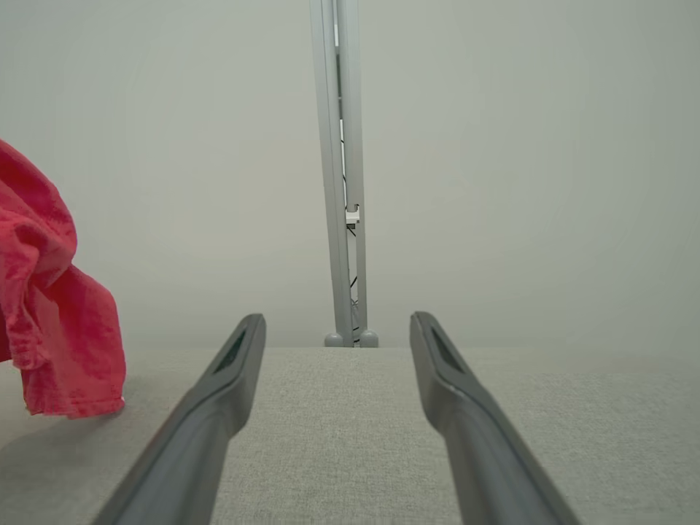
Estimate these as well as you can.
> How much extra distance from the camera does the point at column 475, row 286 have compared with the point at column 668, row 445? A rough figure will do.
431 mm
> Estimate how far from the lens the point at column 292, row 489 is. A rough figure will do.
233 mm
> how far away is the point at column 189, row 90 from the camera in this shot
A rough figure will do.
636 mm
> Is the point at column 99, row 239 more in the foreground than the point at column 392, row 502?
no
